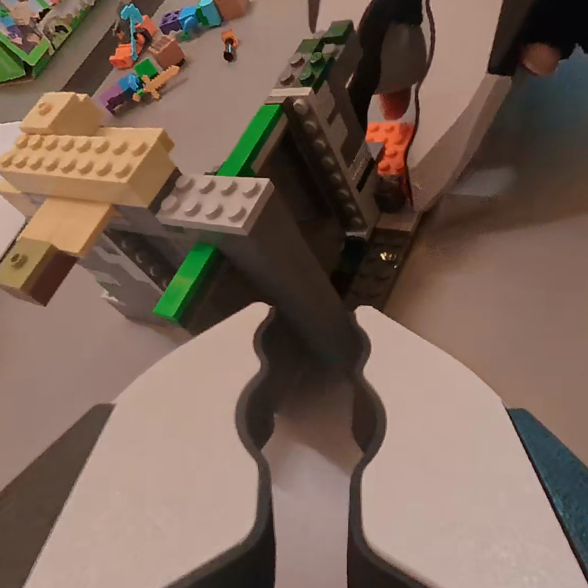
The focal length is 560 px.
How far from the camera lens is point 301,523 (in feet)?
0.59

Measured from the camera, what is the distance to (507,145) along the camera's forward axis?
23.9 centimetres

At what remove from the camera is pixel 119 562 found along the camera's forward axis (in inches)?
2.58

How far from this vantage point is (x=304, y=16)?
0.38 m

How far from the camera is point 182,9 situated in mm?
425

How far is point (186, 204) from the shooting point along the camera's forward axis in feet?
0.51

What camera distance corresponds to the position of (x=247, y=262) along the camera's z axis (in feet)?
0.53
